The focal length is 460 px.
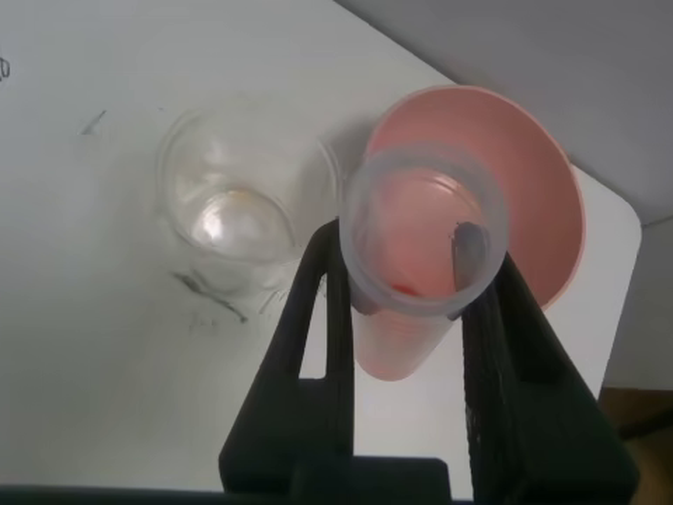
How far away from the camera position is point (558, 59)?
0.312 metres

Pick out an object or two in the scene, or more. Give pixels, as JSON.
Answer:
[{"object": "tube", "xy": [414, 267]}]

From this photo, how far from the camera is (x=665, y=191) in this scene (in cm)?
36.6

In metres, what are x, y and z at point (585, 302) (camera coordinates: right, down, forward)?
(0.203, 0.041, 0.358)

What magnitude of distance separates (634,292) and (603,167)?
0.721 feet

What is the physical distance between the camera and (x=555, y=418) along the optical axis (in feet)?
0.235

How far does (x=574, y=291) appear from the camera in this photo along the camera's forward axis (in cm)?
35.7

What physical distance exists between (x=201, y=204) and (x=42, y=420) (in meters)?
0.148

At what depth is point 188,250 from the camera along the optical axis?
0.290 metres

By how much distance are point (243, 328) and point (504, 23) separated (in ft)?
0.891

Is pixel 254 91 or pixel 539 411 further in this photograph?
pixel 254 91

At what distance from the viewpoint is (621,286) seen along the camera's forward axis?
371 millimetres

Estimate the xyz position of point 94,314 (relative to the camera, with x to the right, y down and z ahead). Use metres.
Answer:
(-0.139, 0.036, 0.270)

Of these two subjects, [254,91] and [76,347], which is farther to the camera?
[254,91]

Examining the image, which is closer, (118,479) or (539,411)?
(539,411)

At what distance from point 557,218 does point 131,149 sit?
0.281m

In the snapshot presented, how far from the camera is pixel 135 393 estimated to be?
10.42 inches

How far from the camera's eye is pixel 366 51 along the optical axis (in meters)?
0.362
